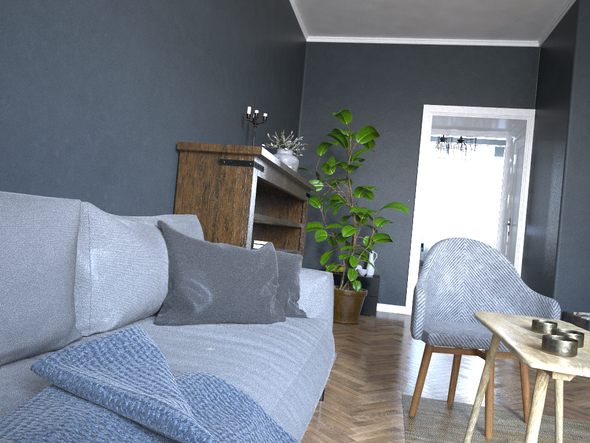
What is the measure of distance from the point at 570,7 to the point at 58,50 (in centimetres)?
444

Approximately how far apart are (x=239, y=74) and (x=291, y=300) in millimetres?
2041

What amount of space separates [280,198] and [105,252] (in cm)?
298

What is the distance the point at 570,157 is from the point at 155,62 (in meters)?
3.49

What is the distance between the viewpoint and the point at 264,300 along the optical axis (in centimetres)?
181

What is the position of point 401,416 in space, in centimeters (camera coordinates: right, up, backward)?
(47, -82, -224)

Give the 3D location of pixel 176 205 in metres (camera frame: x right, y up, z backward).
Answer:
(-0.62, 0.12, -2.66)

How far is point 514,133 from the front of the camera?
6064mm

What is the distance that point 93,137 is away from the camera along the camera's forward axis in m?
1.93

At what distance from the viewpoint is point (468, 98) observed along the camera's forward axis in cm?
549

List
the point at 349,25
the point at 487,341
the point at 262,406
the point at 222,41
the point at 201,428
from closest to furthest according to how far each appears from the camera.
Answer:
the point at 201,428, the point at 262,406, the point at 487,341, the point at 222,41, the point at 349,25

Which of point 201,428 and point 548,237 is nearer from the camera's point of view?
point 201,428

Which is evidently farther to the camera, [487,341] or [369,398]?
[369,398]

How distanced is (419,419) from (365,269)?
3172 millimetres

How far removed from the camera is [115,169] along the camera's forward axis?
2104 mm

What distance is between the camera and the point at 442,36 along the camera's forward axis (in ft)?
18.0

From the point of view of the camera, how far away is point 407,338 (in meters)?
4.11

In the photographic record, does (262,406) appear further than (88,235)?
No

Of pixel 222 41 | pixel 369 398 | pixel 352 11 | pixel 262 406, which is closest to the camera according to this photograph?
pixel 262 406

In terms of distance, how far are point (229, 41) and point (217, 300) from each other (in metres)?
2.19

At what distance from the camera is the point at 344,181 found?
473 centimetres

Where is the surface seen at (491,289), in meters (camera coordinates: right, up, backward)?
(0.94, -0.29, -2.45)

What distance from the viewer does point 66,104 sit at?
1.76 m
